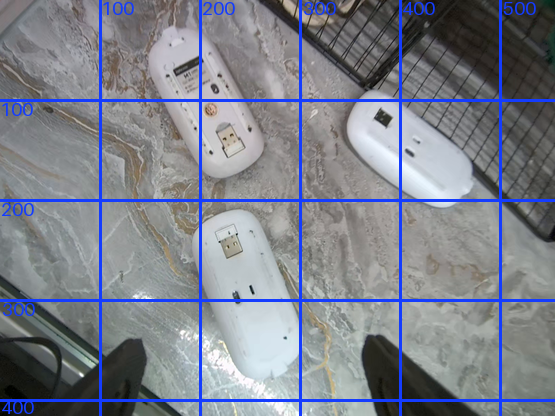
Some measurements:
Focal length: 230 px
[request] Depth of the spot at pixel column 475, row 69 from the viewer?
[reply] 24.4 cm
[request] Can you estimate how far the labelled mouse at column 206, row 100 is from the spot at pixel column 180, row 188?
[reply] 6.4 cm
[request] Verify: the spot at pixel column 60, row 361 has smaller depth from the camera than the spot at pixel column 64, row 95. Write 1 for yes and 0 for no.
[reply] 1
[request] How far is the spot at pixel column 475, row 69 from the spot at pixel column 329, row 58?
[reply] 14.3 cm
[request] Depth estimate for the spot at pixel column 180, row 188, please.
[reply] 17.7 cm
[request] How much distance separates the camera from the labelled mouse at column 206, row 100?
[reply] 16.3 cm
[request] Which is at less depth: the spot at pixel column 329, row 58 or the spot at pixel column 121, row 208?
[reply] the spot at pixel column 121, row 208
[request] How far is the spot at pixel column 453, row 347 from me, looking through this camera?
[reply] 21.0 cm
